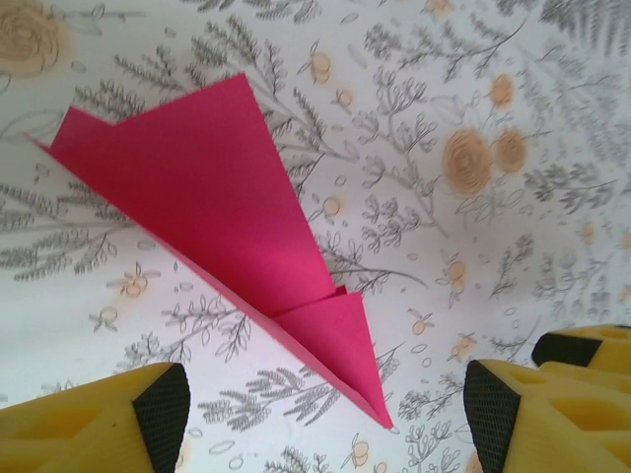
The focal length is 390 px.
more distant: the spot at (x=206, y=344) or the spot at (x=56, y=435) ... the spot at (x=206, y=344)
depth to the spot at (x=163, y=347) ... 160 millimetres
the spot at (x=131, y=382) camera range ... 80 millimetres
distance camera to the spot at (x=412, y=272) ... 218 millimetres
